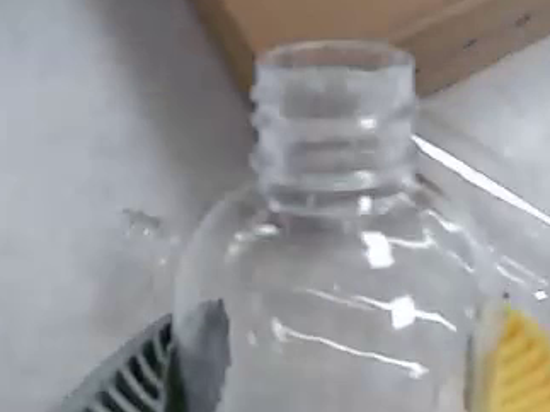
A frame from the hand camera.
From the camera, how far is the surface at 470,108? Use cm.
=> 28.2 cm
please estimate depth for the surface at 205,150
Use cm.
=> 28.0 cm
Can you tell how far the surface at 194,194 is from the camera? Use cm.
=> 27.4 cm
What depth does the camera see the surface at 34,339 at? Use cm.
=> 25.7 cm
